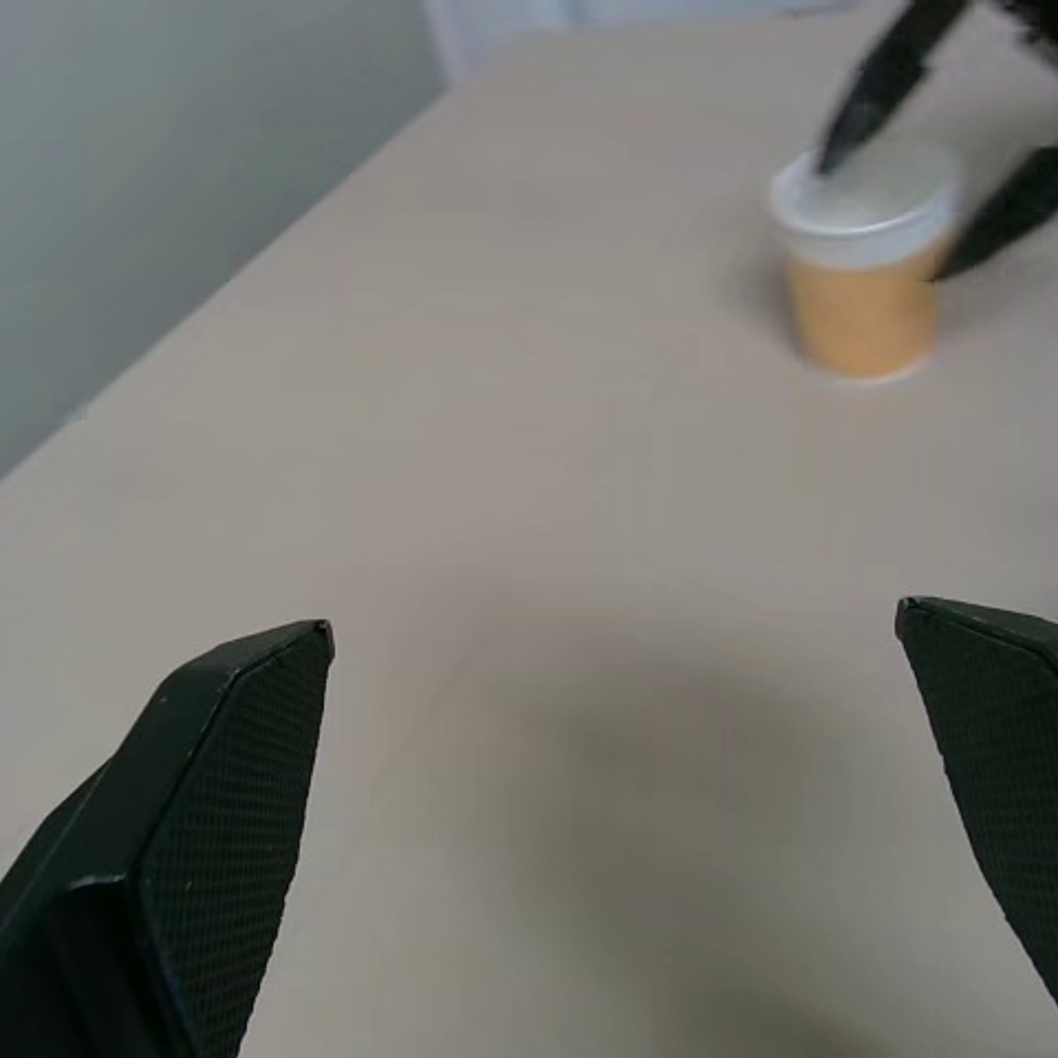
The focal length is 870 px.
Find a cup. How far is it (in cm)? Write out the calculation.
Pixel: (867, 230)
Opposite edges: (787, 260), (940, 260)
Span in the image = 940 − 787 = 153 px
Physical span ≈ 5.8 cm
Depth = focal length × physical span / span in the image = 870 × 5.8 / 153 = 33.0 cm
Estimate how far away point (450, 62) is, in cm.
98.5
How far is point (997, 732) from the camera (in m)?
0.083
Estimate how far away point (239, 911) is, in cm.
7.2
